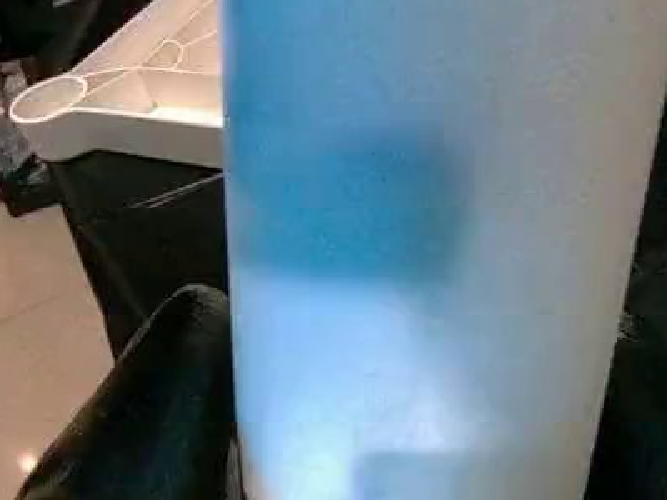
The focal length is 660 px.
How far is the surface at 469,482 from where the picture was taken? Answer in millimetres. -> Around 66 millimetres
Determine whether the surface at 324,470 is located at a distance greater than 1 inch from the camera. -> Yes
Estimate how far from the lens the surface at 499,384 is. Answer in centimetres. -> Around 6.2 centimetres
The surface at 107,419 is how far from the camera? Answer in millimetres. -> Around 68 millimetres
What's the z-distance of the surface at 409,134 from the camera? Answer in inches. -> Around 2.1 inches
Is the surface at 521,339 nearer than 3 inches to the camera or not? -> Yes
